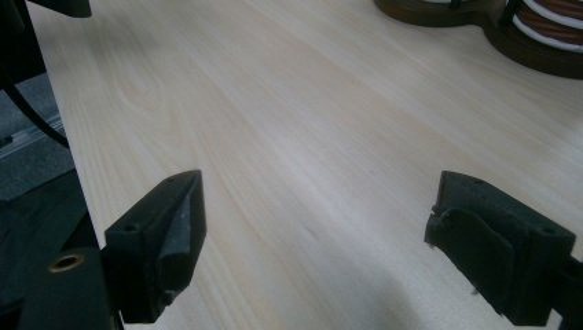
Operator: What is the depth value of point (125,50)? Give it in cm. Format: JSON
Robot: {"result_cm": 27.0}
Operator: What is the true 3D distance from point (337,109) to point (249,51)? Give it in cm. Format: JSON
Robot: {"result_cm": 9.9}
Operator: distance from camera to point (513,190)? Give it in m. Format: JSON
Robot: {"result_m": 0.149}
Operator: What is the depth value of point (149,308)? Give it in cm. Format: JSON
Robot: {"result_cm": 6.6}
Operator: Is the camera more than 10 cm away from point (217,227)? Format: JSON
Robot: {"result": true}
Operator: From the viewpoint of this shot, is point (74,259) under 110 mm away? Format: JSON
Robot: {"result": true}
